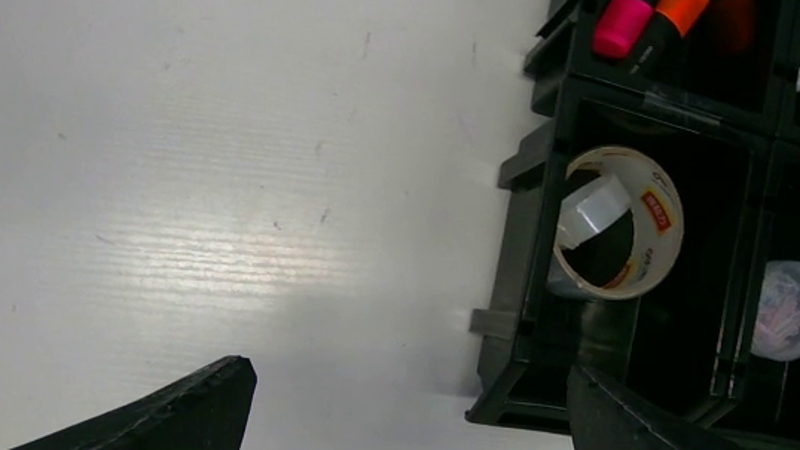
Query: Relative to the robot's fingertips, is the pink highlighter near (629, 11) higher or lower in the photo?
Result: higher
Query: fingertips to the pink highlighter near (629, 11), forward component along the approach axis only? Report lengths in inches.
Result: 11.0
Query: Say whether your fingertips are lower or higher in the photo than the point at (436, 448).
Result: higher
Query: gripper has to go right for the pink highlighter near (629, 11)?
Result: yes
